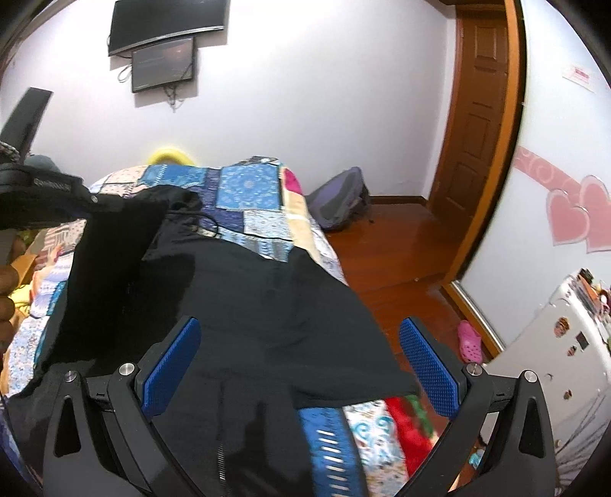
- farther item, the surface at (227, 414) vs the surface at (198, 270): surface at (198, 270)
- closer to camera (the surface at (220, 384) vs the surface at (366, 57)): surface at (220, 384)
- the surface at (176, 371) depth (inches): 3.1
